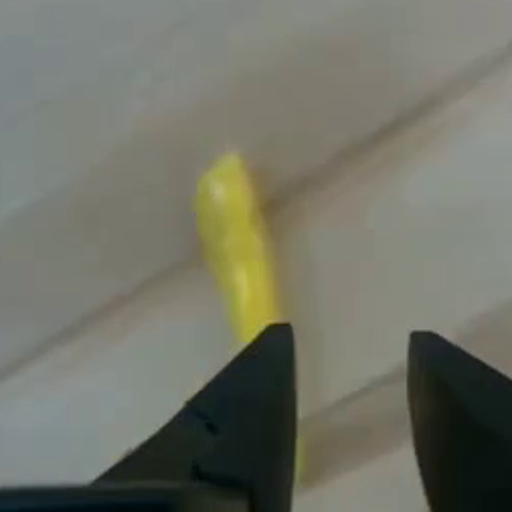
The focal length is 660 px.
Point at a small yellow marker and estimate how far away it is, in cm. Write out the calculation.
Pixel: (235, 258)
Opposite edges: (202, 256), (267, 241)
Apparent span = sqrt((267 - 202)**2 + (256 - 241)**2) = 67 px
Actual span ~ 1.6 cm
Distance = focal length * actual span / apparent span = 660 * 1.6 / 67 = 15.8 cm
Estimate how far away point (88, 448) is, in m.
0.17
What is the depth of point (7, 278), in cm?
15.7
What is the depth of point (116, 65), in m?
0.14
